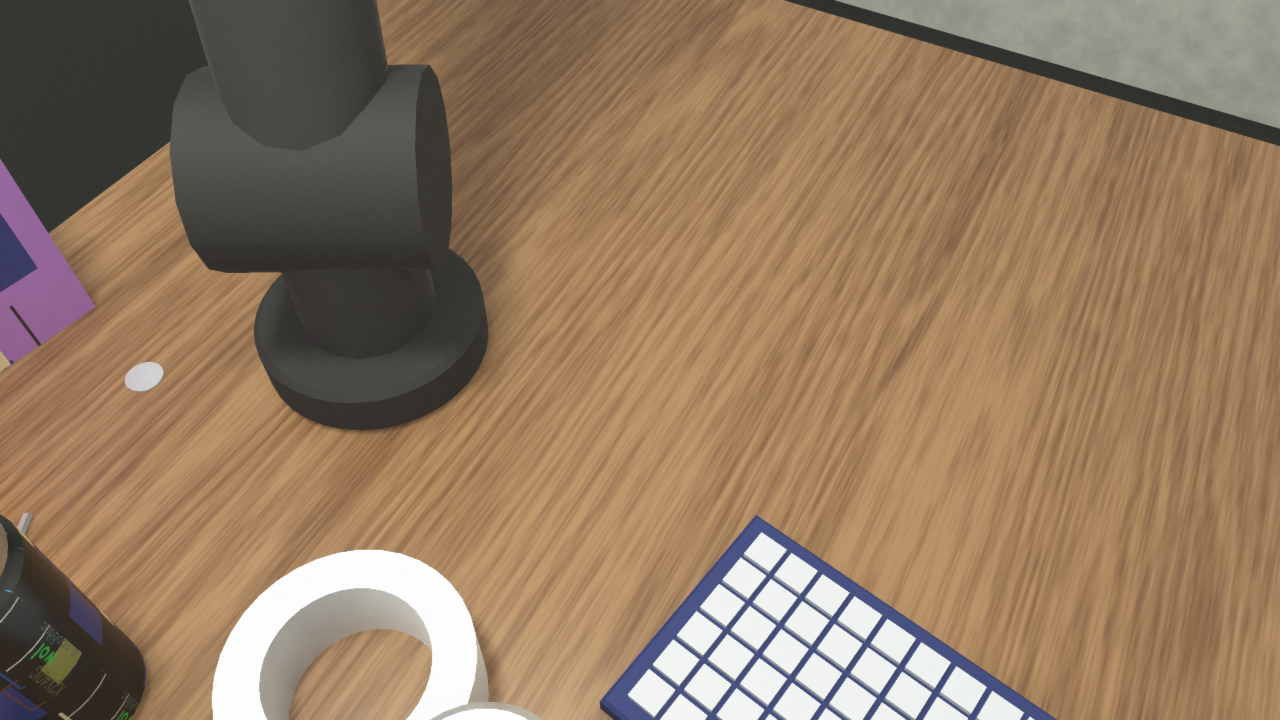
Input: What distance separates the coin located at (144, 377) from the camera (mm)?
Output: around 589 mm
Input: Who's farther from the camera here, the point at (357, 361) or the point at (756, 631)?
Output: the point at (357, 361)
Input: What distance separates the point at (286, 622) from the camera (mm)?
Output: around 445 mm
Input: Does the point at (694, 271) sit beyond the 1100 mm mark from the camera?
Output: no
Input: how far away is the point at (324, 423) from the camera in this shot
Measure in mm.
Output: around 564 mm
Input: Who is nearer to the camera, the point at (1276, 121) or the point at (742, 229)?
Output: the point at (742, 229)
